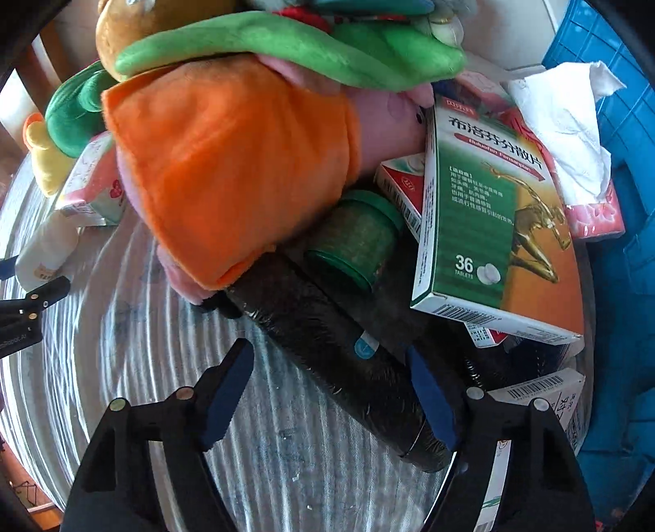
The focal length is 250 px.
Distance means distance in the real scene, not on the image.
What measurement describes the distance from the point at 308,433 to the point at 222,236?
140 mm

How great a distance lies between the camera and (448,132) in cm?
10.2

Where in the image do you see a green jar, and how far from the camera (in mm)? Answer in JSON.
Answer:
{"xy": [360, 242], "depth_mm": 115}

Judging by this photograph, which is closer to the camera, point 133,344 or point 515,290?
point 515,290

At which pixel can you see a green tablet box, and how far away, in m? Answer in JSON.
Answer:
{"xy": [486, 213], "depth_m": 0.085}

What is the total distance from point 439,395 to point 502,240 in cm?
6.3

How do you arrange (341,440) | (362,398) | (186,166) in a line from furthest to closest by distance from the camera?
1. (341,440)
2. (362,398)
3. (186,166)

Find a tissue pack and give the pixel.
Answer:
[573, 135]

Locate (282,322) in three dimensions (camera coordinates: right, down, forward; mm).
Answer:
(-20, 20, 111)

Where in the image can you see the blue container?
(626, 122)

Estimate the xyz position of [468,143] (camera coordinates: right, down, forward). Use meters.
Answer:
(0.072, -0.068, 0.100)

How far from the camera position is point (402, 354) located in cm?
11.2

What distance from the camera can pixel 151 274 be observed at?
0.572 feet

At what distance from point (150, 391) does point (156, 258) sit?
0.111 meters

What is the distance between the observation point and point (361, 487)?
5.39 inches

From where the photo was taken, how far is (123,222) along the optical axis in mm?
167

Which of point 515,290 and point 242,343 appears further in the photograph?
point 242,343

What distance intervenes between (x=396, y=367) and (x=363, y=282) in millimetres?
43

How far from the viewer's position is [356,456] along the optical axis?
0.145 metres

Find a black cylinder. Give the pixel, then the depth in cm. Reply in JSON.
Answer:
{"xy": [336, 360], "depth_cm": 10.7}

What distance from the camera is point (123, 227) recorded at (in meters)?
0.170

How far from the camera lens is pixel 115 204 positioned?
15.4 cm
